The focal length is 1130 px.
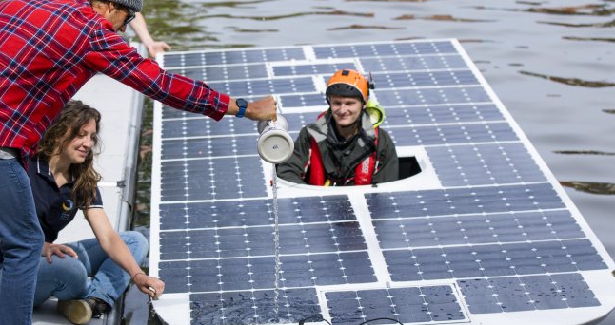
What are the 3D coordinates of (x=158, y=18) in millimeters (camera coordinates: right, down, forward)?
(-2339, -2264, 17803)

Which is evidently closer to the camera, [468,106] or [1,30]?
[1,30]

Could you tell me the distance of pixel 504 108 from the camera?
34.4ft

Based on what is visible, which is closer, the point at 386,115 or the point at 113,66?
the point at 113,66

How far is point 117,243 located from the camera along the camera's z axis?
729cm

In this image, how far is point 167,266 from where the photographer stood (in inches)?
305

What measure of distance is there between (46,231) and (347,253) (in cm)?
205

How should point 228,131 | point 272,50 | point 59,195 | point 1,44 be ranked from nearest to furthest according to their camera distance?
point 1,44
point 59,195
point 228,131
point 272,50

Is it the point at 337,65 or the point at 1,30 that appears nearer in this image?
the point at 1,30

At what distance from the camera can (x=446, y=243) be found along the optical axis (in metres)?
8.00

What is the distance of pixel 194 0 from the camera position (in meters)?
18.9

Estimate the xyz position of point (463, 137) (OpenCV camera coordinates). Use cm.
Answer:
(136, -22, 988)

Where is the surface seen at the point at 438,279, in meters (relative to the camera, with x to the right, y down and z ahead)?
(0.87, 0.78, 7.50)

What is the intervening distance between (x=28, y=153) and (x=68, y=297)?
5.45 feet

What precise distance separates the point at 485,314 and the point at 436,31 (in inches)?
419

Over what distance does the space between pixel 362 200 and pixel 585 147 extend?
493 centimetres

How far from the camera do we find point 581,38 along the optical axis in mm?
16731

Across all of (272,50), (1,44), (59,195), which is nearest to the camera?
(1,44)

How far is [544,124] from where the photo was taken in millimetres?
13495

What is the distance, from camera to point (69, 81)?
6.20 metres

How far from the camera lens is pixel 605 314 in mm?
7010

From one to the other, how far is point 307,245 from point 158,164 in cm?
206

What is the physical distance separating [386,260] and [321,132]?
5.64 feet
